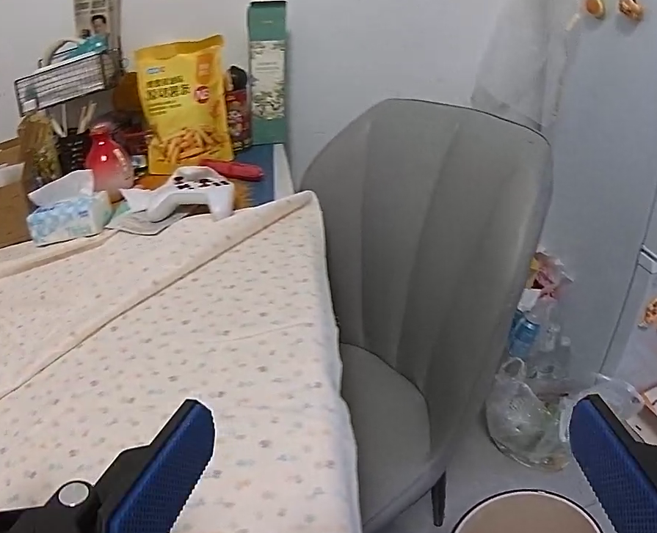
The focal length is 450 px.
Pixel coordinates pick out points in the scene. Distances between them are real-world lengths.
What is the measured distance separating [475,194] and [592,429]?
0.561 meters

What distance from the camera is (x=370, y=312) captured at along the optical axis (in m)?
0.836

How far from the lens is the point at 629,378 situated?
1005 millimetres

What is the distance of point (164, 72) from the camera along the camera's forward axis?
840 mm

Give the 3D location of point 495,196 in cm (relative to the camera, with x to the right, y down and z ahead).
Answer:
(22.3, -9.6, 57.3)

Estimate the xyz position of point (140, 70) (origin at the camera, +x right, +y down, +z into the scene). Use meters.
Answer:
(-0.413, -0.412, 0.841)

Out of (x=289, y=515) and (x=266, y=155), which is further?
(x=266, y=155)

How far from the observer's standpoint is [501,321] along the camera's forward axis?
519 mm

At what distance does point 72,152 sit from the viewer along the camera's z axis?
0.915m

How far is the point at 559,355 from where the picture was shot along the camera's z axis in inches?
44.85

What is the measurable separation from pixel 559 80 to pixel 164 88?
91.7 cm

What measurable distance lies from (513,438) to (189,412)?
113.1cm

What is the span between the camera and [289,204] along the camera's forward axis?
2.281ft

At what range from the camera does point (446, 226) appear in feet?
2.190

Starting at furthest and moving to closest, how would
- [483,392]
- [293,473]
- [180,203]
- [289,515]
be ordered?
[180,203] > [483,392] > [293,473] > [289,515]

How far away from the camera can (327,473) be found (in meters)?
0.314

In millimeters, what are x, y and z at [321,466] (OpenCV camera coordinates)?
(-8, 152, 320)

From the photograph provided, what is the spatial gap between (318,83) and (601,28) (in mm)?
720

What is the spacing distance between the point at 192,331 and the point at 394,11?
0.945 m

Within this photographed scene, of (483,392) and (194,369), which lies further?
(483,392)

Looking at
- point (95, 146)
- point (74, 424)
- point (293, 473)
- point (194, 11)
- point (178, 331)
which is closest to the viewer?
point (293, 473)

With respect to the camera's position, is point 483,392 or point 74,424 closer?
point 74,424

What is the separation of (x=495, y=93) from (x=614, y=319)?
680 mm
